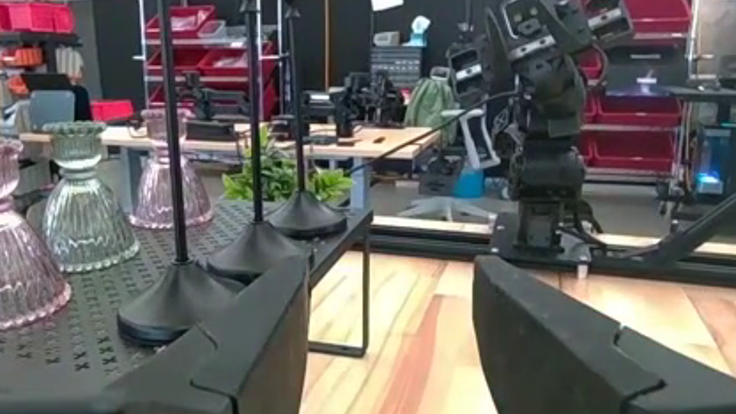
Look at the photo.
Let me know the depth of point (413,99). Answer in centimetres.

I'd estimate 353.9 centimetres.

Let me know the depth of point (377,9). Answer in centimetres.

I'd estimate 484.3 centimetres.

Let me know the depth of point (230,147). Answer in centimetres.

I'd estimate 226.3 centimetres.

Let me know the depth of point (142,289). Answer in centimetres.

I'd estimate 33.6 centimetres.

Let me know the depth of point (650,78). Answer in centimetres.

I'd estimate 402.0 centimetres.

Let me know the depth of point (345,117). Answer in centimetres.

I'd estimate 242.1 centimetres.

